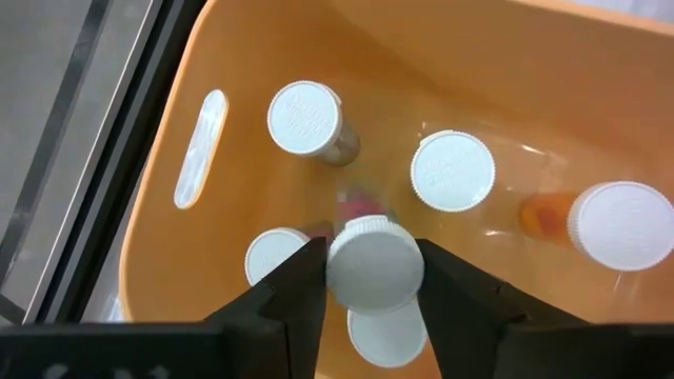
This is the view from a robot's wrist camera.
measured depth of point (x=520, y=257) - 16.4 centimetres.
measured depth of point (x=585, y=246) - 10.5 centimetres.
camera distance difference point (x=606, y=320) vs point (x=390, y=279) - 6.1 centimetres.
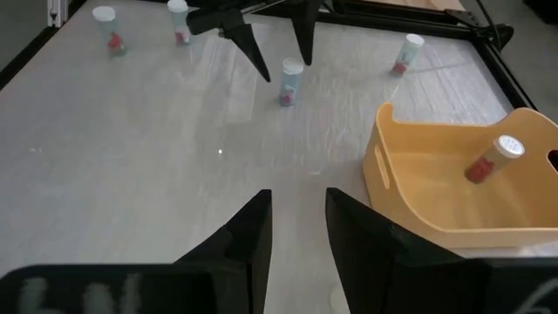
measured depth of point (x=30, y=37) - 42.3 centimetres.
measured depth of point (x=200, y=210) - 28.4 centimetres.
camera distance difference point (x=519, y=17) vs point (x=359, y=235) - 250.2 centimetres.
